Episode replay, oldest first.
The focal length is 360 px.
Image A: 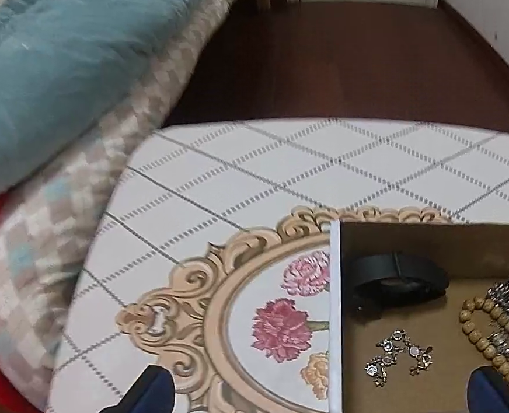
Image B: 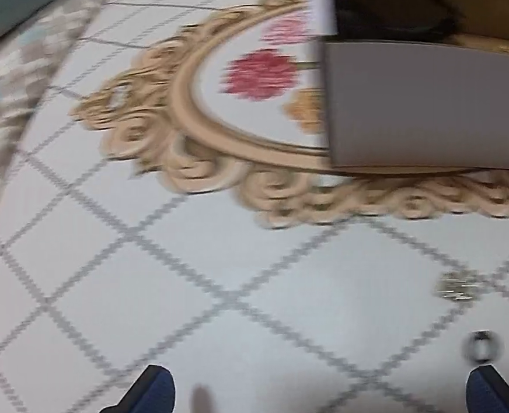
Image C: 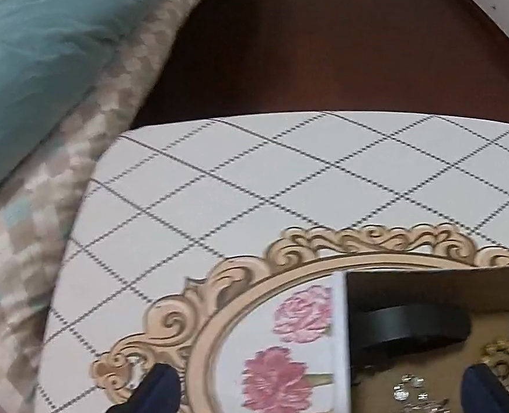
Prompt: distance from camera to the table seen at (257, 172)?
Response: 12.0 in

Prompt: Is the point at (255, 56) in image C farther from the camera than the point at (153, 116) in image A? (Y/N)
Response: Y

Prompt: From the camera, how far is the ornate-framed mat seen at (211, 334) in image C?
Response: 9.0 in

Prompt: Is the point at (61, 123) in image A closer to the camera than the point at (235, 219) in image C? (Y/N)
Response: N

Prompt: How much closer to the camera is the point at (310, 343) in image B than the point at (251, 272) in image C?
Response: 4.9 in

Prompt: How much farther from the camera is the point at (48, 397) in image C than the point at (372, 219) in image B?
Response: 2.8 in

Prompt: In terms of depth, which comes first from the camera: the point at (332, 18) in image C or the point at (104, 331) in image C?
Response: The point at (104, 331) in image C

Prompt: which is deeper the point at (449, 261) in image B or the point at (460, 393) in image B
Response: The point at (449, 261) in image B

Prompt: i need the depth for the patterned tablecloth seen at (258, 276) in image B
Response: 5.7 in

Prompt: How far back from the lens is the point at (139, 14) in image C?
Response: 18.4 in

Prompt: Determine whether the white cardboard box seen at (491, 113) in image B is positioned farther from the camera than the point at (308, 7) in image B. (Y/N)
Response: N

